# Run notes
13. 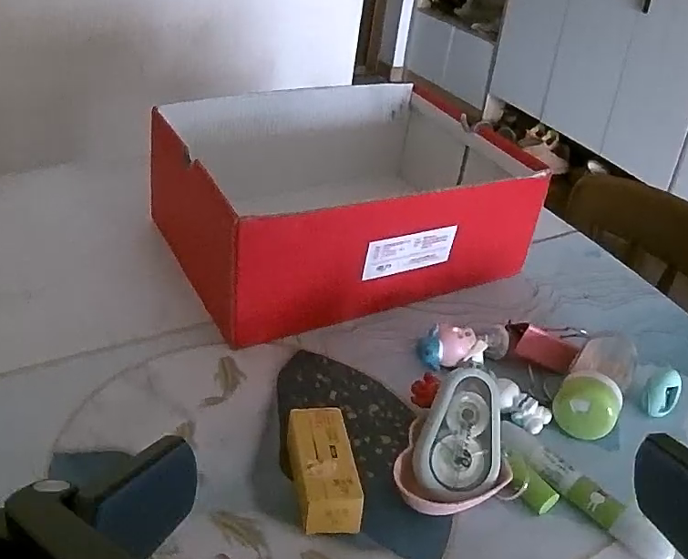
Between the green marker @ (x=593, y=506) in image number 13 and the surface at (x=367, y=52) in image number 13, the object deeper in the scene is the surface at (x=367, y=52) in image number 13.
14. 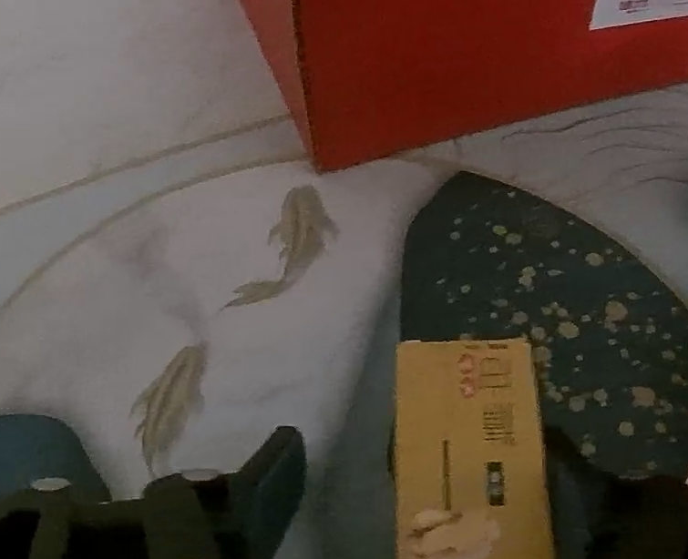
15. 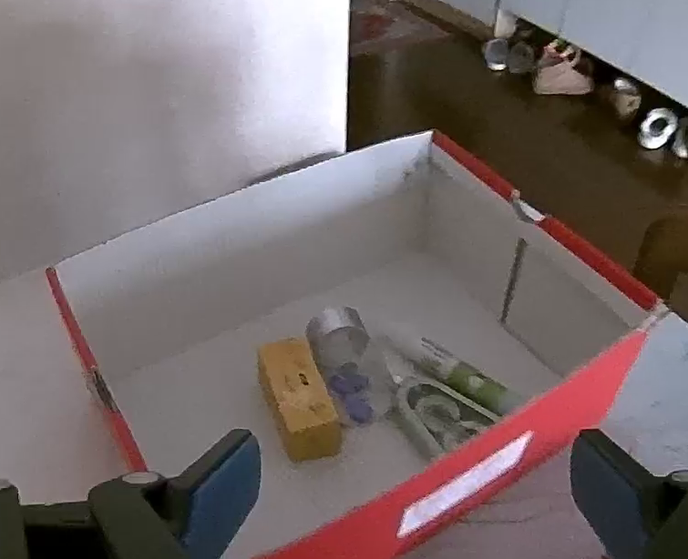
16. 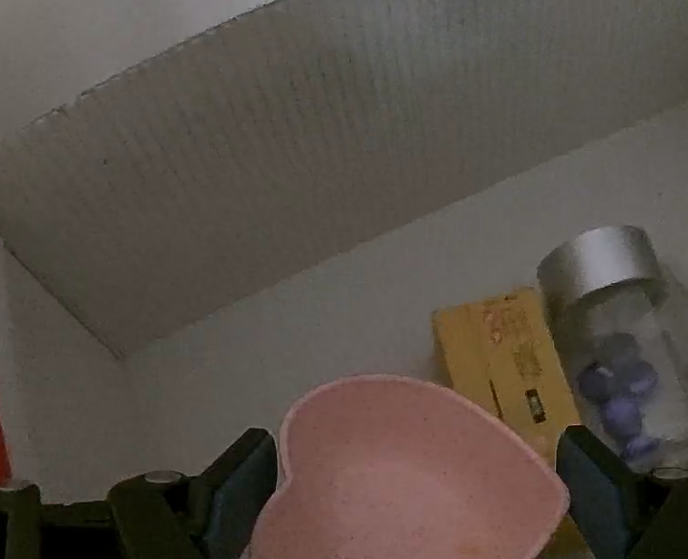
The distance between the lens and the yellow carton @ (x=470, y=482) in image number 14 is 12.9 centimeters.
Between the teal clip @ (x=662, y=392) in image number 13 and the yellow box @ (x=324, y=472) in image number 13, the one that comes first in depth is the yellow box.
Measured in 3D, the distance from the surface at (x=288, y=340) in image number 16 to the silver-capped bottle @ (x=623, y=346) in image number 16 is 11.1 centimeters.
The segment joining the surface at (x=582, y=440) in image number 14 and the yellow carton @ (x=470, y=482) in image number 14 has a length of 5.4 centimeters.
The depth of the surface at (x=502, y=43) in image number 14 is 20.9 centimeters.
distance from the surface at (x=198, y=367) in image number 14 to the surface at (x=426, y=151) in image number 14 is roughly 11.1 centimeters
